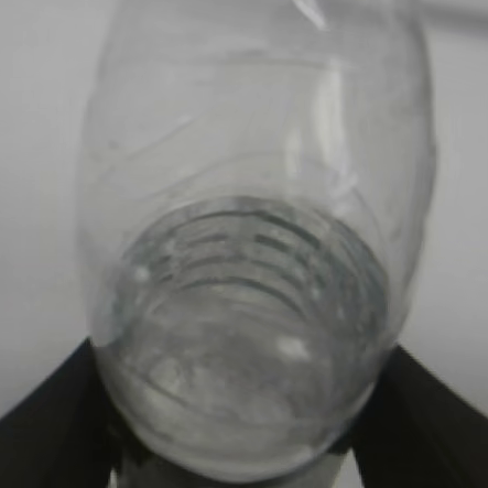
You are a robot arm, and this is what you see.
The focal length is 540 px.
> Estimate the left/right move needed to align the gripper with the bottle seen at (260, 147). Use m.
0.013 m right.
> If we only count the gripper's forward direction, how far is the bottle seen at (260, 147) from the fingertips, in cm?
~16.1 cm.
